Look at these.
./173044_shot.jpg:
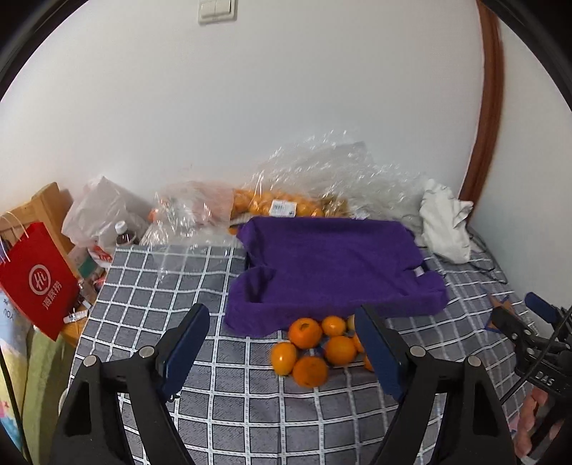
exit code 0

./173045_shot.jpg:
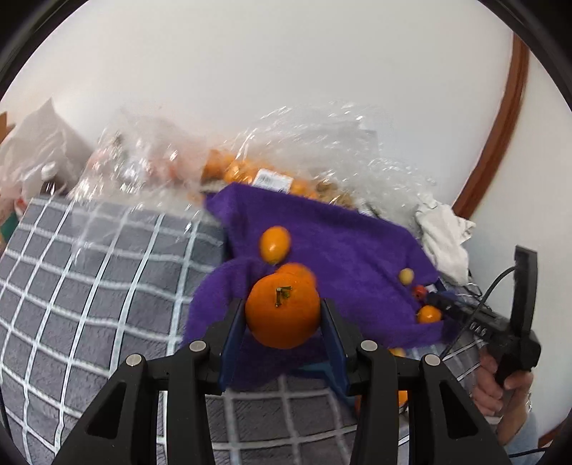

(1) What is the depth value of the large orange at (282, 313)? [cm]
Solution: 10.3 cm.
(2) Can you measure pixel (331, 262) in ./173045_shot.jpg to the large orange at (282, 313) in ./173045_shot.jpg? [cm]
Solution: About 18.1 cm, straight-line.
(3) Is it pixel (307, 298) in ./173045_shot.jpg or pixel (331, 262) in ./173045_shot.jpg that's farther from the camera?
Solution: Pixel (331, 262) in ./173045_shot.jpg sits farther back.
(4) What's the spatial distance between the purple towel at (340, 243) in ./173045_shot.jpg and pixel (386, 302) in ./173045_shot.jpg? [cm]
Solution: My estimate is 10.8 cm.
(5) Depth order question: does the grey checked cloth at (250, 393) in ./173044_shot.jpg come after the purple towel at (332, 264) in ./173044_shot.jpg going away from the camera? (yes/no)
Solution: no
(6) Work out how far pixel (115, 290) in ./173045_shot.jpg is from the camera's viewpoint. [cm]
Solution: 14.5 cm.
